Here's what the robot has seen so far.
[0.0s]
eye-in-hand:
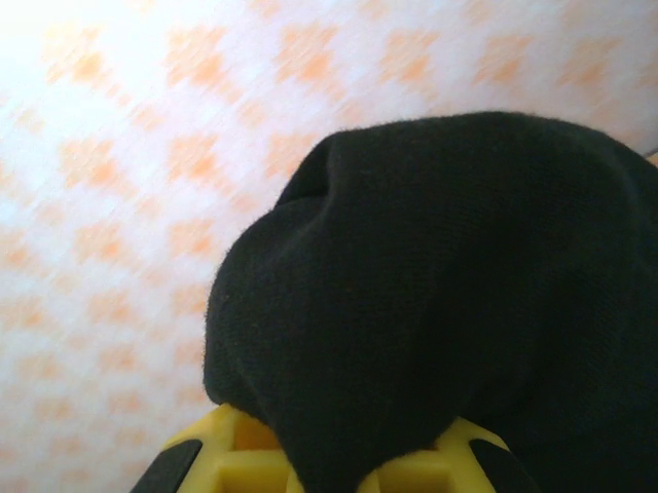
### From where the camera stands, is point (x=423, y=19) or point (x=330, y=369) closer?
Point (x=330, y=369).

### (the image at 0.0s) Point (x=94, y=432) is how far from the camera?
0.607m.

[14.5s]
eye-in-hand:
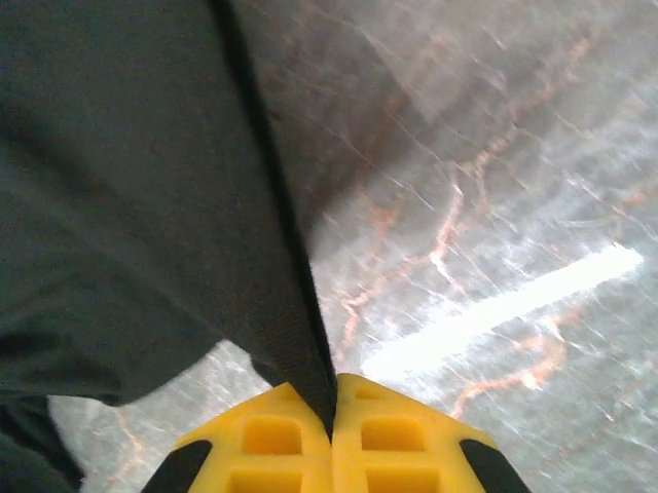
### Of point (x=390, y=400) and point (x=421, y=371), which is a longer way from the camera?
Point (x=421, y=371).

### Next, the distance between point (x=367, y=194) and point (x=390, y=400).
0.101m.

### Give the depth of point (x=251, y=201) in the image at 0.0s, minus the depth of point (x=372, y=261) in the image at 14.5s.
0.250m.

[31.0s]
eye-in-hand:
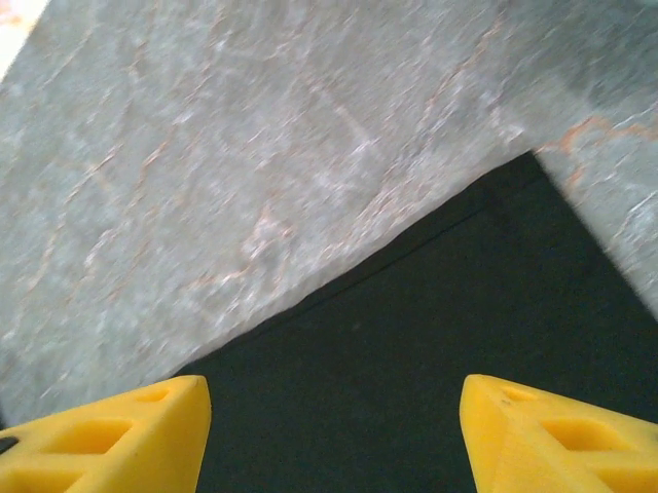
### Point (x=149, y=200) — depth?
0.238m.

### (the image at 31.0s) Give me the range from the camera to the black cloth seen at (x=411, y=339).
0.179m.

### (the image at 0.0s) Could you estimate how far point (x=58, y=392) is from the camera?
0.544m.

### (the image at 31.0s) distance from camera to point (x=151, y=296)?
0.245m.

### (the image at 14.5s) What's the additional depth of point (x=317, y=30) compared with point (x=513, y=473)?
0.094m.

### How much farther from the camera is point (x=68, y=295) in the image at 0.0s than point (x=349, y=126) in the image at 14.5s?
0.295m.

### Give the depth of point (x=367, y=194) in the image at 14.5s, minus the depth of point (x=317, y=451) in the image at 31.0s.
-0.041m.

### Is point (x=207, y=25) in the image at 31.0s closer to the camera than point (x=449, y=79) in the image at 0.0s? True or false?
True.

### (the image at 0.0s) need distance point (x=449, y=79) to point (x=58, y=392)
0.628m.

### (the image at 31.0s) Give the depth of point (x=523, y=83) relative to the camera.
0.152m.

